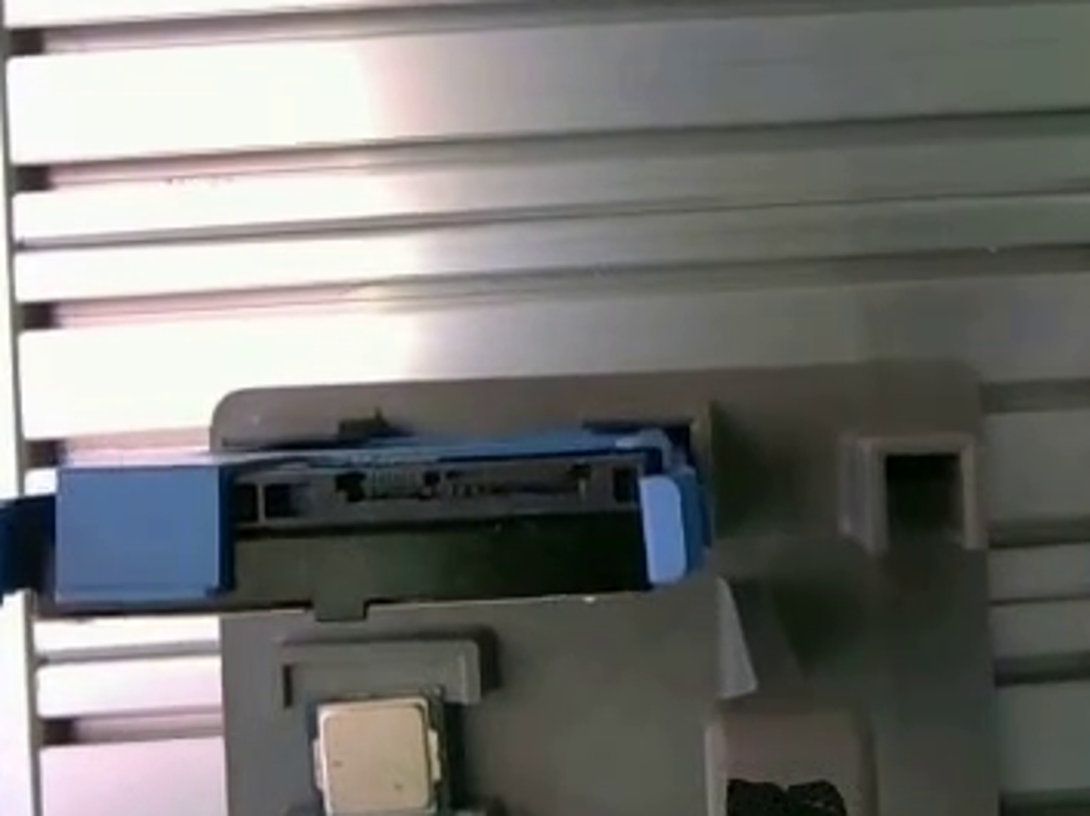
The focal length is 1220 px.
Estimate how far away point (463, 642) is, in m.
0.330
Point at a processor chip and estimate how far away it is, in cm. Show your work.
Location: (377, 749)
Edge pixels: (315, 762), (438, 762)
Size in pixels = 438 - 315 = 123 px
Real size ≈ 3.3 cm
Depth = focal length * real size / size in pixels = 1220 * 3.3 / 123 = 32.7 cm
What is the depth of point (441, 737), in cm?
33.0
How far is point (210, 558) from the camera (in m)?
0.190
